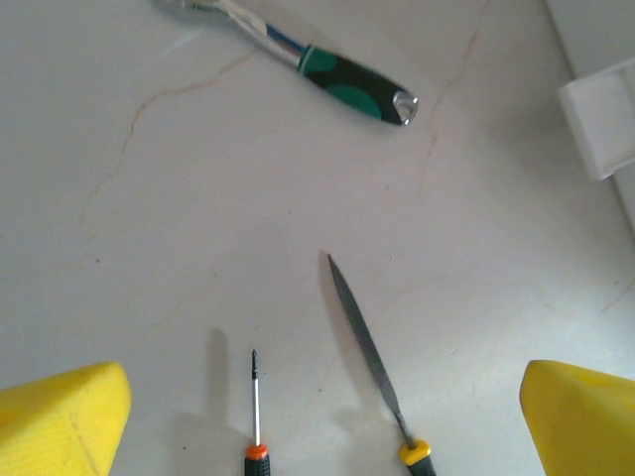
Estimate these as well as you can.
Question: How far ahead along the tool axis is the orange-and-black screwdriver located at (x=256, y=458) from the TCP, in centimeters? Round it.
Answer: 6

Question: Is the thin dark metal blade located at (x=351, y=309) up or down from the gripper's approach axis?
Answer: down

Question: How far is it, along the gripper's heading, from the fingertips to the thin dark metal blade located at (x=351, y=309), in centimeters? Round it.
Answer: 10

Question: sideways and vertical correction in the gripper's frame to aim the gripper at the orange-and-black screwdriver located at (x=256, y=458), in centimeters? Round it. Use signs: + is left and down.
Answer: [3, 11]

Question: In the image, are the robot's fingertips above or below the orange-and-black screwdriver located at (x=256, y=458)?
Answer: above

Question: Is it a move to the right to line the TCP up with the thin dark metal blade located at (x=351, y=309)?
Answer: yes

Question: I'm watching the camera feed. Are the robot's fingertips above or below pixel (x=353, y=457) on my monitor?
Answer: above

